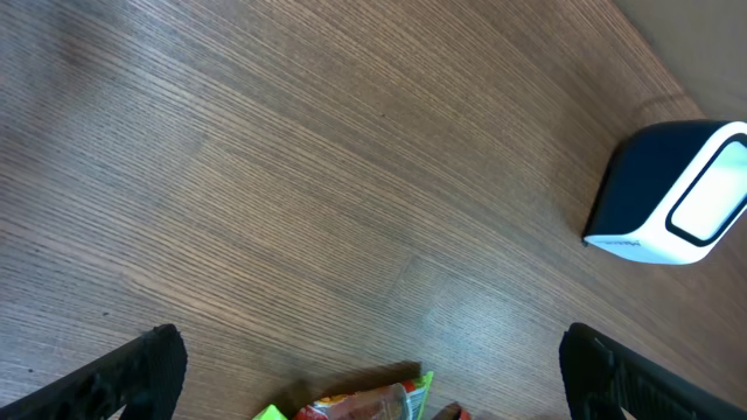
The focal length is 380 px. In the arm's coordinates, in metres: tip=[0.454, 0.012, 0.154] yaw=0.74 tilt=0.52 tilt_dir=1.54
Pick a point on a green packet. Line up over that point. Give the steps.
Green packet: at (395, 401)
Spot straight below the gripper: (279, 240)
Error right in the picture ≈ 0.076 m
Error up in the picture ≈ -0.118 m
Picture right, in the arm's axes = (cos(yaw), sin(yaw)) = (cos(0.74), sin(0.74)) = (0.738, 0.674)
Picture up, in the arm's axes = (-sin(yaw), cos(yaw)) = (-0.674, 0.738)
Move = error right × picture right + error up × picture up = 0.076 × (0.738, 0.674) + (-0.118) × (-0.674, 0.738) = (0.136, -0.036) m
Target = tip + move = (0.454, 0.012) + (0.136, -0.036) = (0.590, -0.024) m
Distance to move = √(0.136² + (-0.036)²) = 0.141 m
Lined up before moving (within 0.02 m)? 0.141 ≥ 0.02, so no
